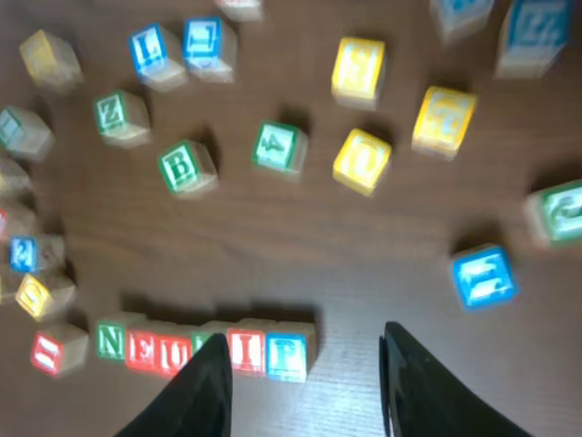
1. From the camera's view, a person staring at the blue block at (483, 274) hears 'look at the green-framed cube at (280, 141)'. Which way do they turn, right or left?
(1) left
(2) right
1
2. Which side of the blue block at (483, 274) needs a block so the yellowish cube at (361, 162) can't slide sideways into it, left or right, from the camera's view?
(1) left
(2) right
1
